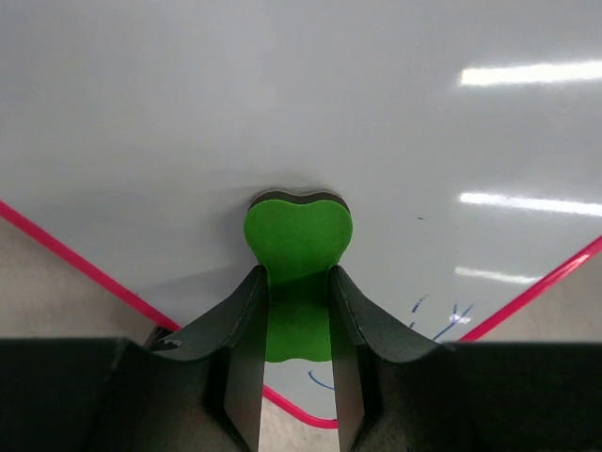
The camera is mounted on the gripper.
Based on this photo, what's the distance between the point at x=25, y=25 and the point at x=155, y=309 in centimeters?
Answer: 11.6 cm.
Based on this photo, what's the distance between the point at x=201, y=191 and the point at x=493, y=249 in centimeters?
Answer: 12.3 cm.
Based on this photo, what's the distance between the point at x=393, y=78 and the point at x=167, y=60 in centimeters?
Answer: 7.9 cm.
